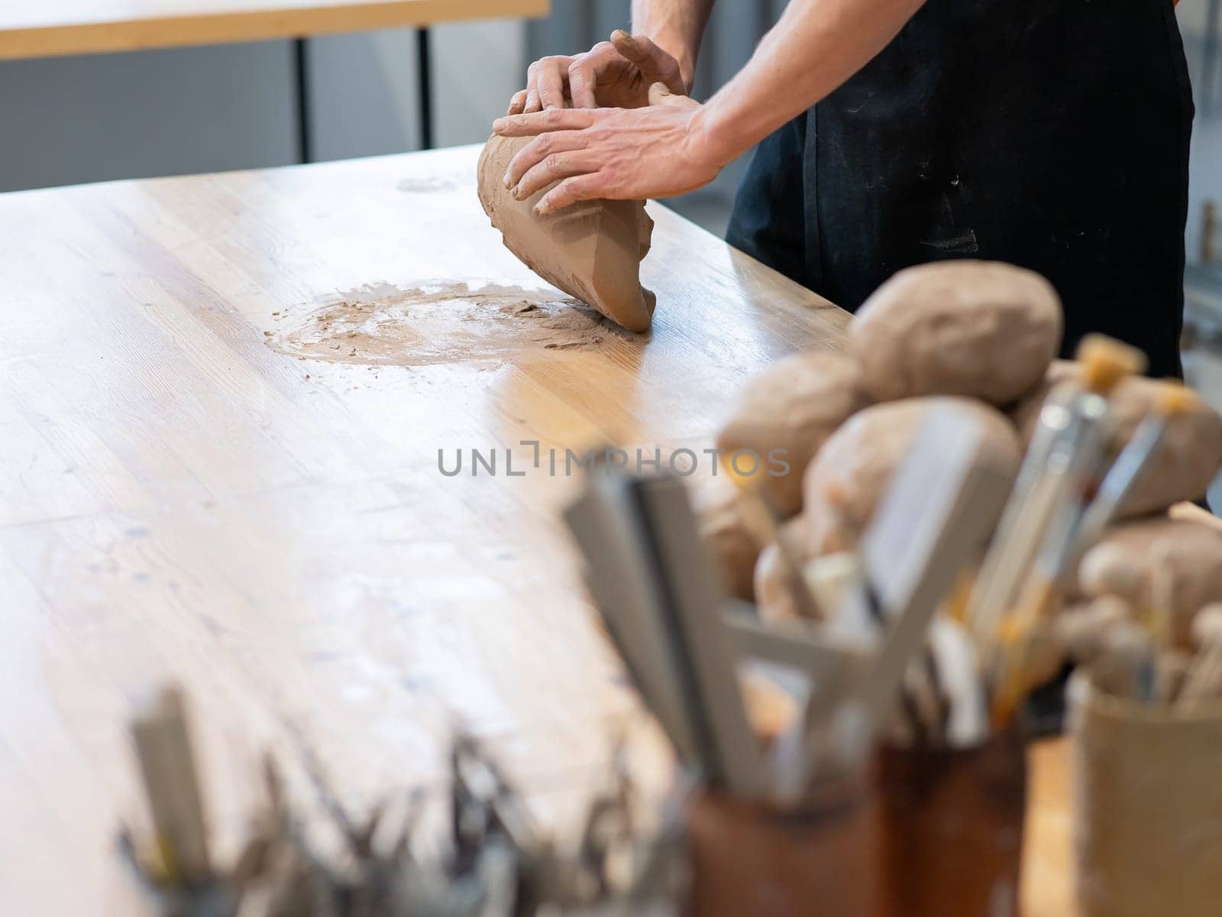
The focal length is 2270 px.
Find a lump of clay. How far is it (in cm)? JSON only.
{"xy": [957, 332], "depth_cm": 134.5}
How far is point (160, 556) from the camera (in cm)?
163.2
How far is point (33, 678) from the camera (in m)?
1.458
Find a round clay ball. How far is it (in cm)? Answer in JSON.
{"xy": [879, 458], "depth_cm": 129.7}
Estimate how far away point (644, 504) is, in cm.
100.8
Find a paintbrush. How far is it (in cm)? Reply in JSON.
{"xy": [1048, 484], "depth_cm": 109.9}
